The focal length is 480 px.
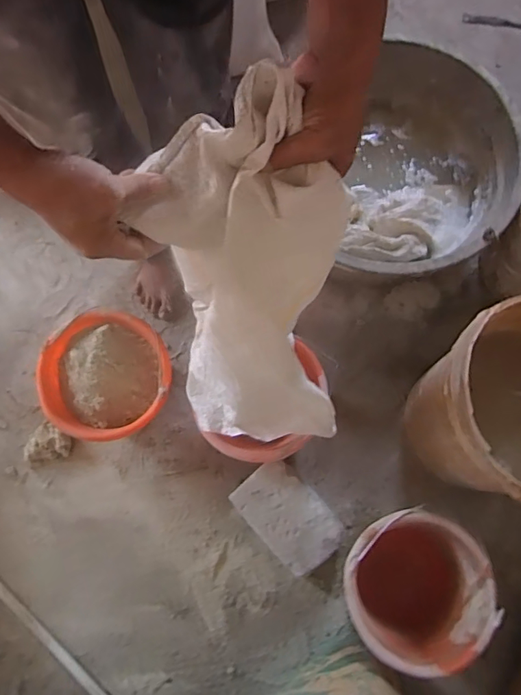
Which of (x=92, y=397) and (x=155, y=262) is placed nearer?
(x=92, y=397)

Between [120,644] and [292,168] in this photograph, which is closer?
[292,168]

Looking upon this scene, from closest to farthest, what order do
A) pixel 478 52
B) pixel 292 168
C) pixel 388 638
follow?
pixel 292 168 < pixel 388 638 < pixel 478 52

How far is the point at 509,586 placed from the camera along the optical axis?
0.831 m

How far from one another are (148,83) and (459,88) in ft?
2.218

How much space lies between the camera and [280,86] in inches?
13.88

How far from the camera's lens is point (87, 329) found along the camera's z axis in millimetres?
922

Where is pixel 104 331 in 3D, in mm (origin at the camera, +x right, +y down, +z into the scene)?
(-294, -30, 902)

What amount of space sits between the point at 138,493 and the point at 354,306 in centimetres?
57.8

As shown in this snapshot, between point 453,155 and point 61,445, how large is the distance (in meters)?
0.990

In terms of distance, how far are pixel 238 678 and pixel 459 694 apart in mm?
371

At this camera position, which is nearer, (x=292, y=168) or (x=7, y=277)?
(x=292, y=168)

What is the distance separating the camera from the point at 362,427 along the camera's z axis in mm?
921

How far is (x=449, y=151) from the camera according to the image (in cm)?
99.8

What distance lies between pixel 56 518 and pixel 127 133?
2.315 feet

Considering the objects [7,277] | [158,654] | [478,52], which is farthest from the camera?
[478,52]

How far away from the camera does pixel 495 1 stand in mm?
1208

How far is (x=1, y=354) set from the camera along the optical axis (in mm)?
992

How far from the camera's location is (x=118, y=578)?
88.2cm

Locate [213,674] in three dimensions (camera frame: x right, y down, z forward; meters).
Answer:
(-0.081, 0.568, 0.829)

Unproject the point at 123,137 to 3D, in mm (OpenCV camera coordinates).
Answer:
(-201, -307, 698)

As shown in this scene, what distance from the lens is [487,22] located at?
118.9 centimetres

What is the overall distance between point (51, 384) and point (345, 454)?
57.2cm
